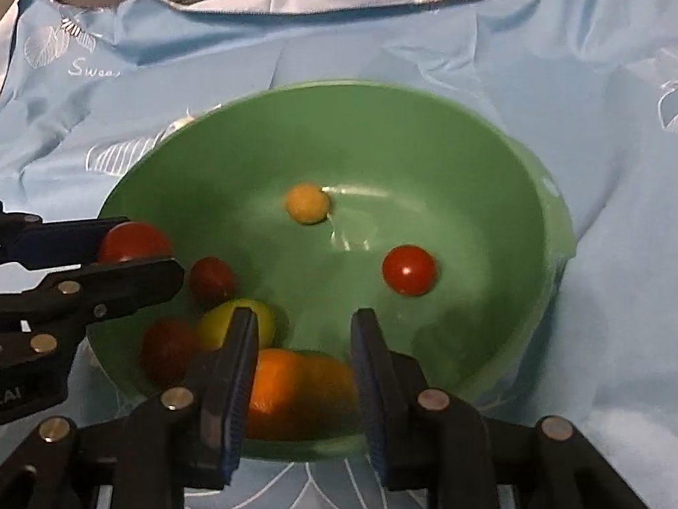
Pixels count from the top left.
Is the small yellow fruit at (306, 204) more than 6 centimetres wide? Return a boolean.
false
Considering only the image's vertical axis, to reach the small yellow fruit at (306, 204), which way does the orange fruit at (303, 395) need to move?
up
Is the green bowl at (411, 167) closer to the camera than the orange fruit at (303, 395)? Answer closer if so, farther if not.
farther
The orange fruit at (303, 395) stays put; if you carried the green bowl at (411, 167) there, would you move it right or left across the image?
left
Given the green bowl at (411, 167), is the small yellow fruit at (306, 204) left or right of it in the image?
left
